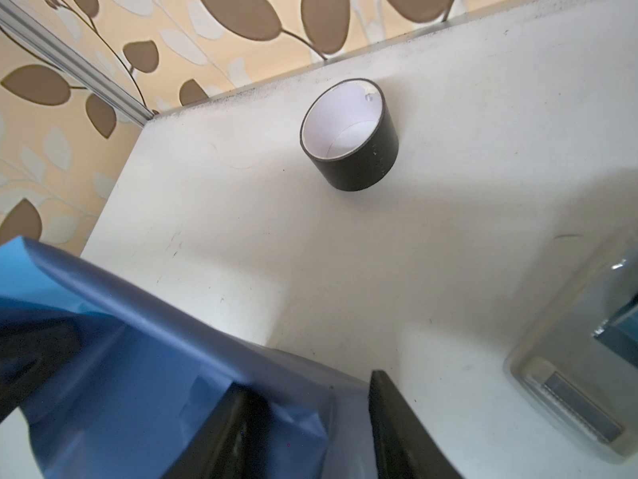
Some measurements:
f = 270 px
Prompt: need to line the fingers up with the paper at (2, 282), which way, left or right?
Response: left

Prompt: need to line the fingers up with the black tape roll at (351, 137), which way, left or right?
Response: right

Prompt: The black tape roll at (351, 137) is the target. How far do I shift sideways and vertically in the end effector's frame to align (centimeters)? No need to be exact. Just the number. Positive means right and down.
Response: 5, -4

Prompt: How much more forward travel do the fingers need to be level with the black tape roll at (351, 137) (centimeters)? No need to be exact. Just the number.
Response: 24

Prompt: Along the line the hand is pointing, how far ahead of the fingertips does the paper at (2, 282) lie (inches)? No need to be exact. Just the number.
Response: 1

